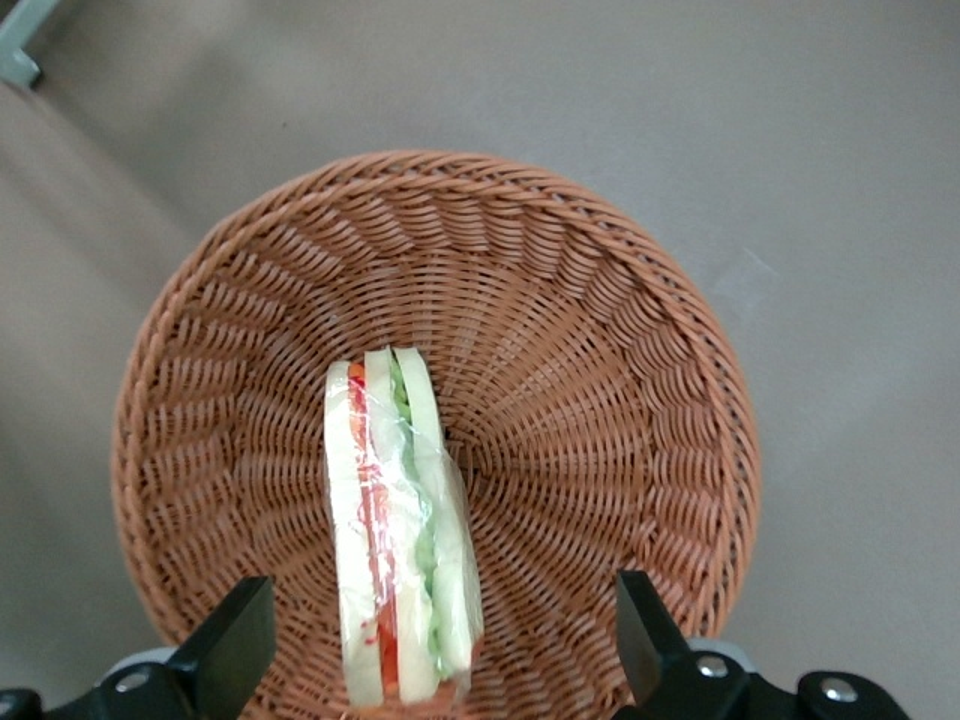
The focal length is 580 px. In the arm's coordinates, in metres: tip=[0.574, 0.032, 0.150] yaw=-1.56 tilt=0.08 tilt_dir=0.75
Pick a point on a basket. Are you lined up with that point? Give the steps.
Basket: at (591, 396)
Where the gripper would land: (473, 441)
Error right in the picture ~ 0.059 m
Error up in the picture ~ 0.023 m
Picture right, in the arm's axes = (cos(yaw), sin(yaw)) = (cos(-1.56), sin(-1.56)) = (0.011, -1.000)
Picture up, in the arm's axes = (-sin(yaw), cos(yaw)) = (1.000, 0.011)
Move = error right * picture right + error up * picture up = 0.059 * (0.011, -1.000) + 0.023 * (1.000, 0.011) = (0.024, -0.059) m
New position = tip + move = (0.574, 0.032) + (0.024, -0.059) = (0.598, -0.027) m
Distance to move = sqrt(0.024**2 + (-0.059)**2) = 0.064 m
Lined up (within 0.02 m)? 0.064 >= 0.02, so no
